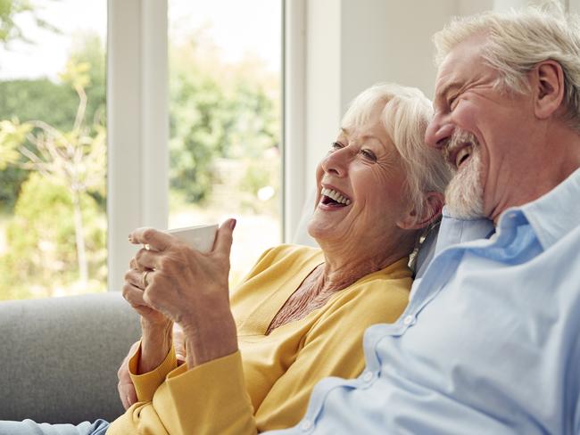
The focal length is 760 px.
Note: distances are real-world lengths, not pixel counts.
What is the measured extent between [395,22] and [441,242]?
1.55m

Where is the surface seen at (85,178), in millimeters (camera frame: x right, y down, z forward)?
(-735, -139, 2742)

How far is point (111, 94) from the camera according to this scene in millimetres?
2723

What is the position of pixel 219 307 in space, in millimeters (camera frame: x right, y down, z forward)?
(-124, 158, 1335)

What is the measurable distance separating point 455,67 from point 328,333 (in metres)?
0.57

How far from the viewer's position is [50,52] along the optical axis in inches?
104

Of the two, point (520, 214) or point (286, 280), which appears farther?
point (286, 280)

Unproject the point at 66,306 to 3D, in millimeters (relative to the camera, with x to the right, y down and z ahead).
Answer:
(-615, 244, 2104)

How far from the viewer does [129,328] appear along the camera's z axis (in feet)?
6.96

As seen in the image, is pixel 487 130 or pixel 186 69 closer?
pixel 487 130

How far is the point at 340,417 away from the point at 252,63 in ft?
6.64

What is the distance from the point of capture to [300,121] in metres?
3.08

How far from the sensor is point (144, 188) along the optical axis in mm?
2793

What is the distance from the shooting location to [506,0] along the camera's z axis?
224 cm

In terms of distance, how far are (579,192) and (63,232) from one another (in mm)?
1964

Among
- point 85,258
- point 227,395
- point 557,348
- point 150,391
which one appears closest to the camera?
point 557,348

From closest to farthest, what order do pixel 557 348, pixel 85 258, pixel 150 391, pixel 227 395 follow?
pixel 557 348 < pixel 227 395 < pixel 150 391 < pixel 85 258

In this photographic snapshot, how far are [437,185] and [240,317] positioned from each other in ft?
1.73

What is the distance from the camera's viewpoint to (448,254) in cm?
131

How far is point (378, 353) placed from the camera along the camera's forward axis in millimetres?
1298

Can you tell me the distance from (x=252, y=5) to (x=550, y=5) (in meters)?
1.64

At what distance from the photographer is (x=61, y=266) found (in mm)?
2713
